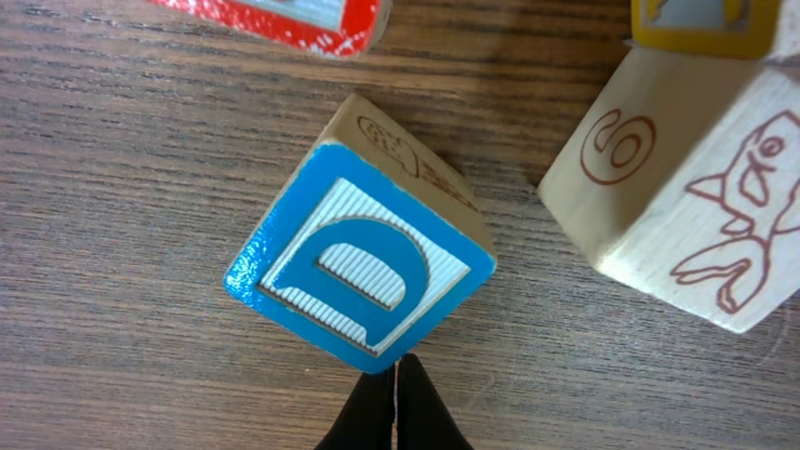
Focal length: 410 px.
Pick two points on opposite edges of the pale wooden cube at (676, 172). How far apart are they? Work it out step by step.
Actual size ≈ 3.4 cm
Endpoints: (661, 299), (690, 55)
Size in the image = √((690 − 661)² + (299 − 55)²) = 246 px
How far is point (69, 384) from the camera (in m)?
0.114
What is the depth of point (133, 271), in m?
0.095
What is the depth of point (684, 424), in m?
0.117
